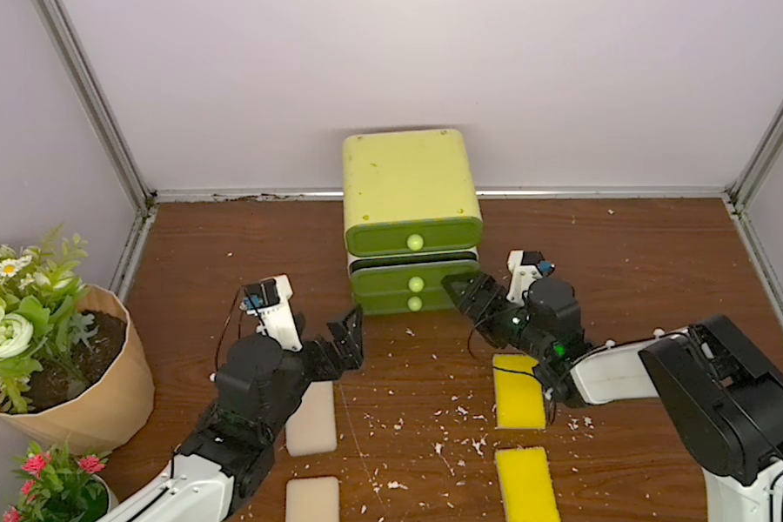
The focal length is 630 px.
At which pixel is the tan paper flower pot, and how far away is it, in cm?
(114, 410), 79.2 cm
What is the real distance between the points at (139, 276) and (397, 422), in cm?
54.8
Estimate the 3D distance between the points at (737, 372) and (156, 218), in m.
1.032
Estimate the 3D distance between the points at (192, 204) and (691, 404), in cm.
101.1
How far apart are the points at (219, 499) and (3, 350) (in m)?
0.299
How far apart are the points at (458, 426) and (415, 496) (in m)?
0.120
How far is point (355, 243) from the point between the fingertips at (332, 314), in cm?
12.2
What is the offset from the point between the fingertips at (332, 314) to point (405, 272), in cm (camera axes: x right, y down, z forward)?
9.8, -5.2, 11.1
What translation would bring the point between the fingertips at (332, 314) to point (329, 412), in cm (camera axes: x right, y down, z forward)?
-1.6, 15.4, 9.0
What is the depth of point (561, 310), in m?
0.783
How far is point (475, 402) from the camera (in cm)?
95.8
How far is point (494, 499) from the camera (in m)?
0.863
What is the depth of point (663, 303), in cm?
107.5
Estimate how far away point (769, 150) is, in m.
1.144
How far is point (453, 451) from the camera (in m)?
0.906
